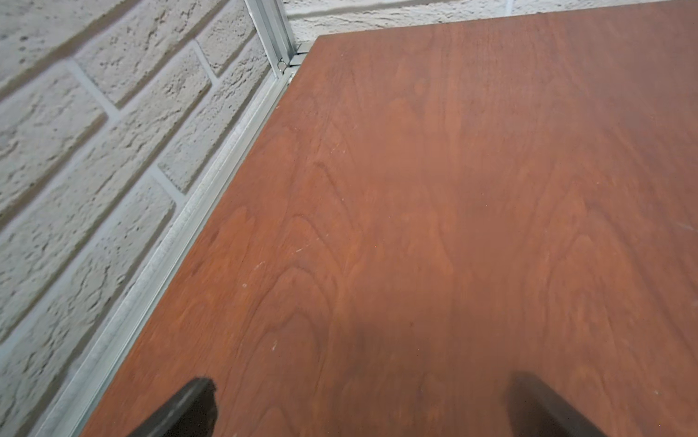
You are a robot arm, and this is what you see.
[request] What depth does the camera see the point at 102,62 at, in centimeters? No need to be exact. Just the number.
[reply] 25
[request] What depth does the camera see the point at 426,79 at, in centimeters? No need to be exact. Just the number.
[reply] 30
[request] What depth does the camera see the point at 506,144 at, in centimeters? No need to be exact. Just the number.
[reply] 23
